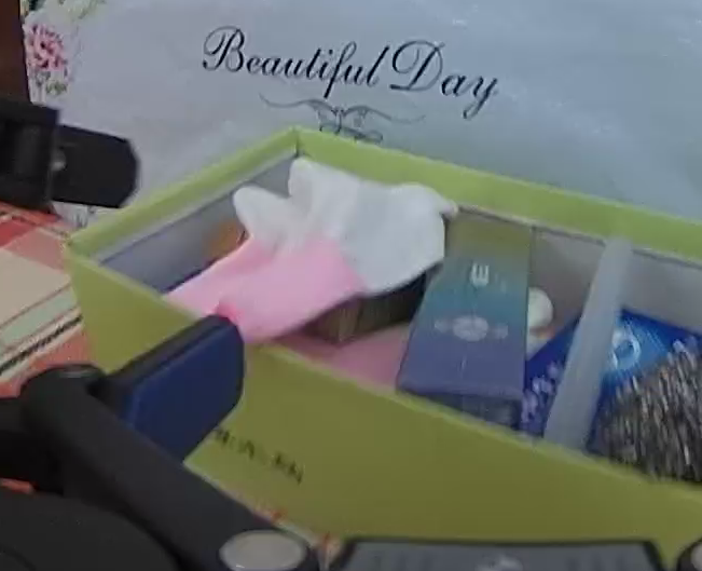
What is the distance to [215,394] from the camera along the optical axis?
0.126 m

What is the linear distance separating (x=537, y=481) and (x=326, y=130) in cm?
26.2

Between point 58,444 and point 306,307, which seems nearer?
point 58,444

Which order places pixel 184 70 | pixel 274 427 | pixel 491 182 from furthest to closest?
pixel 184 70 > pixel 491 182 > pixel 274 427

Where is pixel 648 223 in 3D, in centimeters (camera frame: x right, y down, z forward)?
(12.9, -2.5, 33.1)

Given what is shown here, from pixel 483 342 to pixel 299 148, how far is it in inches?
7.94

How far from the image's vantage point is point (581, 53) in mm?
352

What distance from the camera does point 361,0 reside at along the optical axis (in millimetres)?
387

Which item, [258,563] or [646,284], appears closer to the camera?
[258,563]

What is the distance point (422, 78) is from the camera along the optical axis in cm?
39.0

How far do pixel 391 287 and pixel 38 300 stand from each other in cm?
24.7

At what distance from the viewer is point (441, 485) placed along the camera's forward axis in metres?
0.244

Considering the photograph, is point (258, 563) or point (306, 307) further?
point (306, 307)

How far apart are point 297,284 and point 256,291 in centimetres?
1.5

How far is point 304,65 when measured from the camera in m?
0.418

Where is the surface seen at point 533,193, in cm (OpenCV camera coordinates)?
(8.3, -4.1, 35.9)

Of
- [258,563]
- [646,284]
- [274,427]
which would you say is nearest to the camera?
[258,563]

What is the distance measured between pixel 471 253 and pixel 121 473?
27.0 centimetres

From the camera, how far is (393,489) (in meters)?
0.260

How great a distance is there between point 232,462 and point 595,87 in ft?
0.768

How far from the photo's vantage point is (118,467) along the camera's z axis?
7.7 centimetres

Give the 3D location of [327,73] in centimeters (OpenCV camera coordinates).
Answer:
(-1.4, -11.1, 41.5)

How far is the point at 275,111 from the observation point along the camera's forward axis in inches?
17.31
